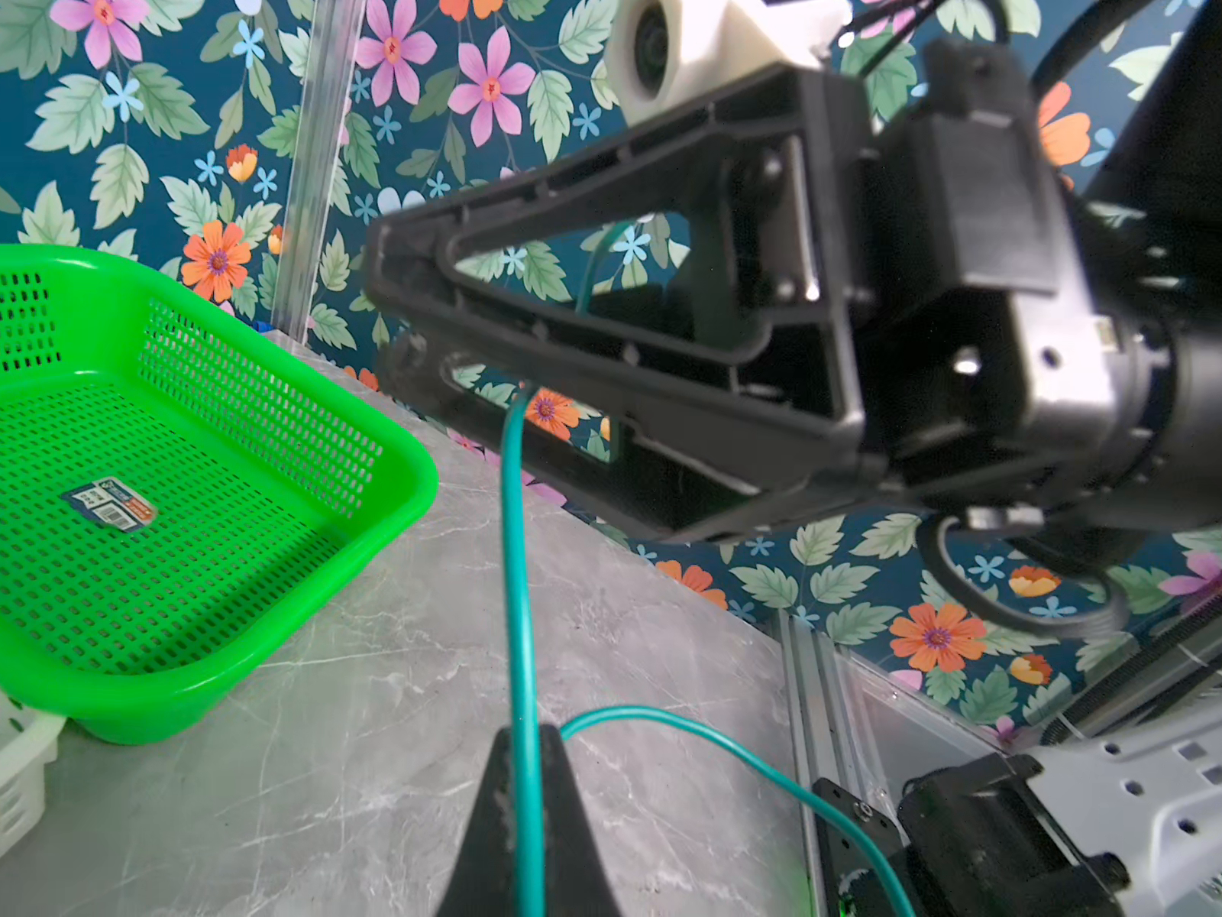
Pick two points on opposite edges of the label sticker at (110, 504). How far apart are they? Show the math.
Physical size ≈ 5.5 cm
Opposite edges: (84, 485), (142, 528)
Size in the image = √((142 − 84)² + (528 − 485)²) = 72 px
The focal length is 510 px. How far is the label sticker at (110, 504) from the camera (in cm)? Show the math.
Distance from the camera = focal length × physical size ÷ size in the image = 510 × 5.5 ÷ 72 = 39.0 cm
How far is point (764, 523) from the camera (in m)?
0.11
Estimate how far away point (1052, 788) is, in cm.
27.4
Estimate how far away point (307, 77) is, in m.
0.57
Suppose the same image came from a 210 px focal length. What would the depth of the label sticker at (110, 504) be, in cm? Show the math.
Distance from the camera = focal length × physical size ÷ size in the image = 210 × 5.5 ÷ 72 = 16.0 cm
